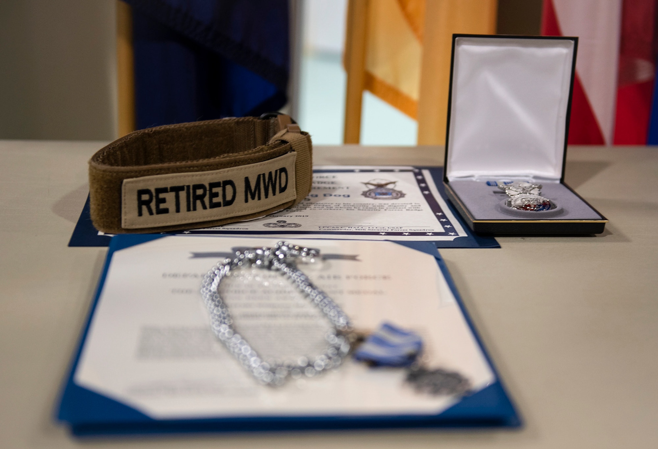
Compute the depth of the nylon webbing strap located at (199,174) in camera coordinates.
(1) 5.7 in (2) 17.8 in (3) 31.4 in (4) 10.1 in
(3)
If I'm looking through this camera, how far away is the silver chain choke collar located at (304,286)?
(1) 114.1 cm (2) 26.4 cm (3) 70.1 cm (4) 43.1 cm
(3)
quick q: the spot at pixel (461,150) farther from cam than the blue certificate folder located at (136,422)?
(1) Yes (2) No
(1)
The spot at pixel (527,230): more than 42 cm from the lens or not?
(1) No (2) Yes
(2)
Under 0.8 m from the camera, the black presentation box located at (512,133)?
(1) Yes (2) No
(2)
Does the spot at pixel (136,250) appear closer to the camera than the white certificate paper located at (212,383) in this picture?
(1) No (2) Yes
(1)
